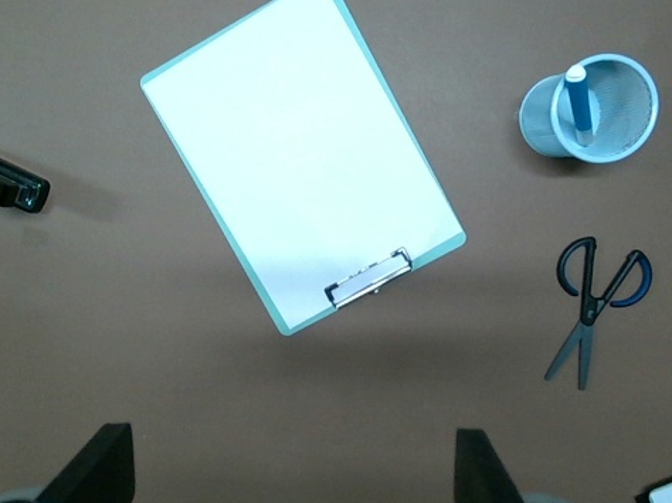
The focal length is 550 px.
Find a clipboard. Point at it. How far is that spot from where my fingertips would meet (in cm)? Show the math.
Where the fingertips would meet: pixel (299, 441), depth ~ 16.4 cm
Clipboard: pixel (282, 119), depth ~ 56.2 cm
Forward = object depth - fingertip depth = 56.2 - 16.4 = 39.8 cm
Right of the fingertips ~ -4.3 cm
Down from the fingertips ~ -18.5 cm
Distance = sqrt(forward**2 + right**2 + down**2) = sqrt(39.8**2 + (-4.3)**2 + (-18.5)**2) = 44.1 cm
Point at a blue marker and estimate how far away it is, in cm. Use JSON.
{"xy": [576, 77], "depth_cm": 43.6}
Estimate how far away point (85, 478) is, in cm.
12.1
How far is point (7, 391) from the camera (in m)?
0.614
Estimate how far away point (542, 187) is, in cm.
56.3
